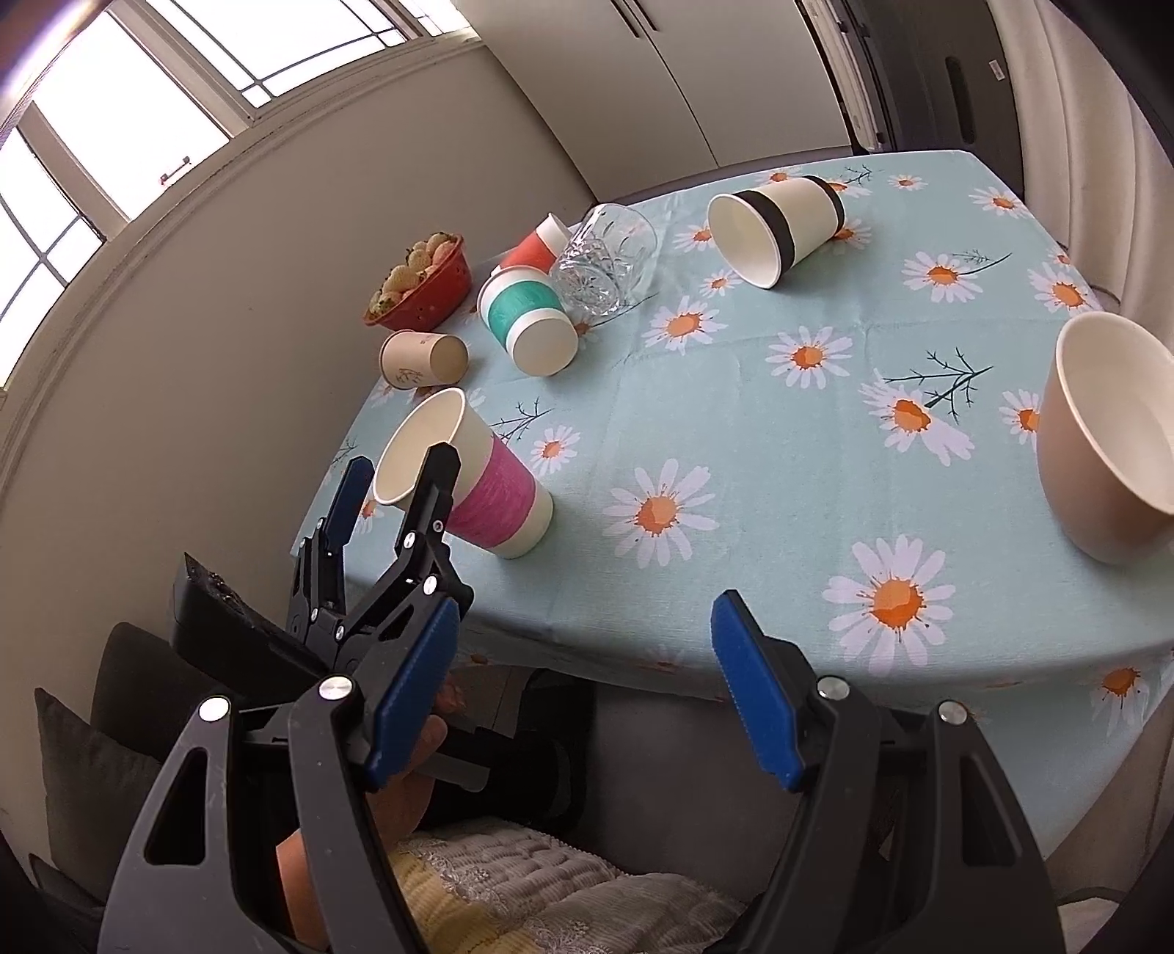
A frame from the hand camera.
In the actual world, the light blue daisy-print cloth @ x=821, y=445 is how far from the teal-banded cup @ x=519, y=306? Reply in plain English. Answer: Looks like 244 mm.
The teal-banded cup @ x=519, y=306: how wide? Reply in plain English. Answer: Around 57 mm, I'd say.
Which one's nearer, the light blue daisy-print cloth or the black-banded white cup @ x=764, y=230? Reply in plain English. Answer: Should be the light blue daisy-print cloth.
